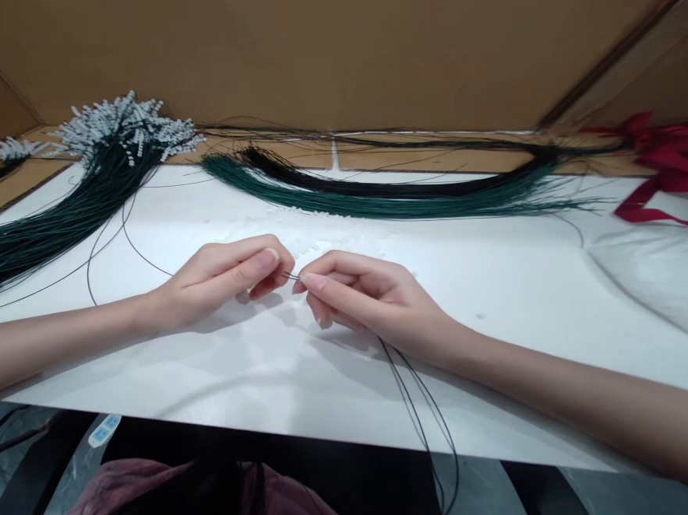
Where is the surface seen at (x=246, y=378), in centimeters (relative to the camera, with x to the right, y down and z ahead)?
(-6.7, 11.6, 15.9)

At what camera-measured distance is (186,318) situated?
132 mm

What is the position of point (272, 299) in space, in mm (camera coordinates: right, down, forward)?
(-63, 50, 209)

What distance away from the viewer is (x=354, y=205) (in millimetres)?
319

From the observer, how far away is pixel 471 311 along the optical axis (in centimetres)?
24.8

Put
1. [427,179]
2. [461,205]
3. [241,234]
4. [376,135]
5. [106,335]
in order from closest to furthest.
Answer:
[106,335]
[241,234]
[461,205]
[427,179]
[376,135]

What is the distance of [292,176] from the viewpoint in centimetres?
34.5

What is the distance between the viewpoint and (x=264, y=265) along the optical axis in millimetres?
140

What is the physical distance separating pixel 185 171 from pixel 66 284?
0.27 m

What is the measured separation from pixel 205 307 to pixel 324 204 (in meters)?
0.23

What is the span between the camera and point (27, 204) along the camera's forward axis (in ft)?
0.71

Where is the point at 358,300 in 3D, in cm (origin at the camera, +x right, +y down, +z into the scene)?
(0.7, 3.3, 15.0)

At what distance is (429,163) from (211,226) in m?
0.34

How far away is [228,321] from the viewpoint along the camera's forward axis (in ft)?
0.61

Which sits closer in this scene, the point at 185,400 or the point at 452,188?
the point at 185,400

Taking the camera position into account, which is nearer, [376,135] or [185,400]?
[185,400]

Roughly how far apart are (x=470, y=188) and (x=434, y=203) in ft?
0.23

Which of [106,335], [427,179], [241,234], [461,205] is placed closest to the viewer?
[106,335]

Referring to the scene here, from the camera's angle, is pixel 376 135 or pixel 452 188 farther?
pixel 376 135

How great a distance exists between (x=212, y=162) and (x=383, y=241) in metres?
0.29

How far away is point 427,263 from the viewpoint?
0.913 feet

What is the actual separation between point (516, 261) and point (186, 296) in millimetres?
308

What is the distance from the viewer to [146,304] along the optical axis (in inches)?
5.25
